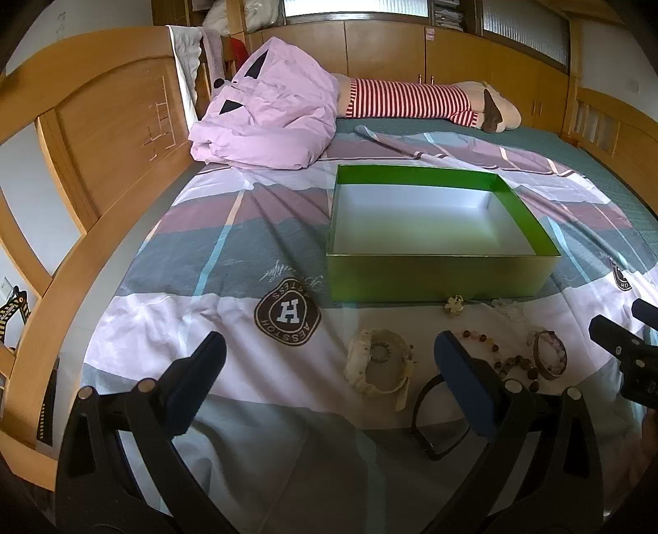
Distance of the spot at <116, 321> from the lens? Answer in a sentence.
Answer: From the lens, the spot at <116, 321> is about 26.6 centimeters away.
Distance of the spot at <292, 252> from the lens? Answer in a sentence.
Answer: From the lens, the spot at <292, 252> is about 34.1 centimeters away.
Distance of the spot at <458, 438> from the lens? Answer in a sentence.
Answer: From the lens, the spot at <458, 438> is about 15.8 centimeters away.
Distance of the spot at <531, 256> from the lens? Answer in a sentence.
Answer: From the lens, the spot at <531, 256> is about 20.5 centimeters away.
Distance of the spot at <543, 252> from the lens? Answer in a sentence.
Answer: From the lens, the spot at <543, 252> is about 23.5 centimeters away.
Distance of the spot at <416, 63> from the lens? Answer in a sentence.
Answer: From the lens, the spot at <416, 63> is about 88.2 centimeters away.
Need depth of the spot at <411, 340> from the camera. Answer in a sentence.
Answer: The spot at <411, 340> appears at a camera distance of 23.7 centimeters.
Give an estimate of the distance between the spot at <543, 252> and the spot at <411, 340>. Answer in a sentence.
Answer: As the crow flies, the spot at <543, 252> to the spot at <411, 340> is 21.0 centimeters.
